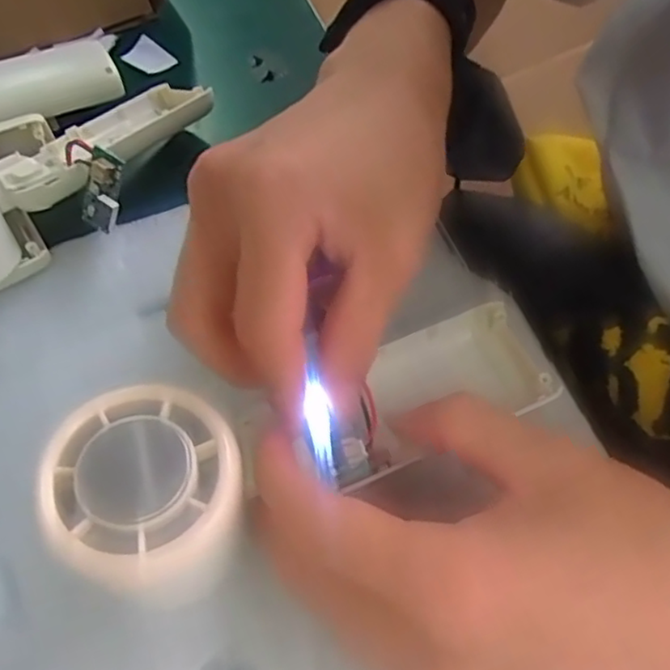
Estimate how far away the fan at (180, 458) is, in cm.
20.6
